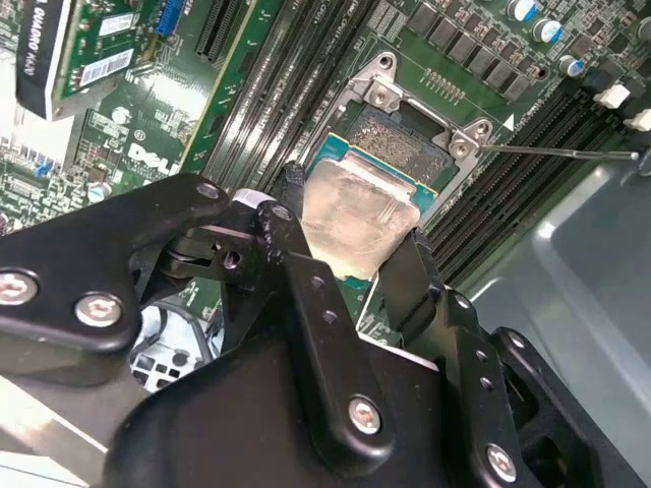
Q: In this image, which is closer: point (115, 147) or point (291, 243)?
A: Out of point (115, 147) and point (291, 243), closest to the camera is point (291, 243).
Q: Which one is closer to the lens, point (508, 123) or point (123, 275), in this image?
A: Looking at point (508, 123) and point (123, 275), the camera sits closer to point (123, 275).
Q: Depth-wise, point (467, 27) or point (509, 323): which comes first?
A: Of point (467, 27) and point (509, 323), the lower depth value goes to point (467, 27).
Q: From the camera, how far is the thin lever located at (559, 153)?
A: The distance from the camera to the thin lever located at (559, 153) is 0.192 m.
Q: Depth of point (445, 399) from the viewer?
A: From where the picture was taken, point (445, 399) is about 0.084 m away.
